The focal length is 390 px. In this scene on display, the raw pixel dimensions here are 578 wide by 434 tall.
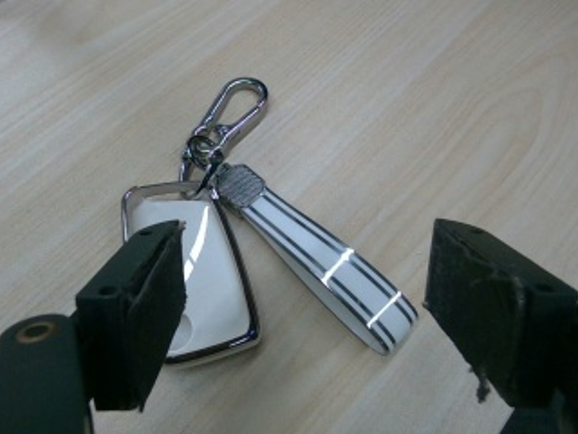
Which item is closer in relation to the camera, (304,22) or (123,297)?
(123,297)

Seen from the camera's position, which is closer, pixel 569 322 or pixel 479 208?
pixel 569 322

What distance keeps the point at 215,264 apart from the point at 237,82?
9.0 centimetres

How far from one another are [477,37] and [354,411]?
190 millimetres

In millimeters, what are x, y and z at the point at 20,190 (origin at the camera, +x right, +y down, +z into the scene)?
(-110, -11, 156)

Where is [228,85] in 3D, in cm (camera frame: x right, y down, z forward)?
(-2.8, -6.0, 17.9)

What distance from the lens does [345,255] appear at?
13.6 cm

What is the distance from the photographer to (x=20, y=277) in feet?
0.469

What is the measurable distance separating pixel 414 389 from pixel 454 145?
105 millimetres

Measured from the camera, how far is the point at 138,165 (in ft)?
0.538

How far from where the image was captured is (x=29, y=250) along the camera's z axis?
0.147 metres

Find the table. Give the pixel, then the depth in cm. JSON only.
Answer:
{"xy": [29, 116], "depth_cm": 17.0}

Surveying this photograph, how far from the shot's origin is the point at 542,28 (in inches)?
8.29

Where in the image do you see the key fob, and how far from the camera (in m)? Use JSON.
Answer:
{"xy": [195, 272], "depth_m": 0.137}

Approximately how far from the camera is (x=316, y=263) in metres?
0.136

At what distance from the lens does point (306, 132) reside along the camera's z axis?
176 mm

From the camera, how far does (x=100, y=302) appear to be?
0.064 m

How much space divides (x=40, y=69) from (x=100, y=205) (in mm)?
80

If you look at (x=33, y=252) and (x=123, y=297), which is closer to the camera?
(x=123, y=297)
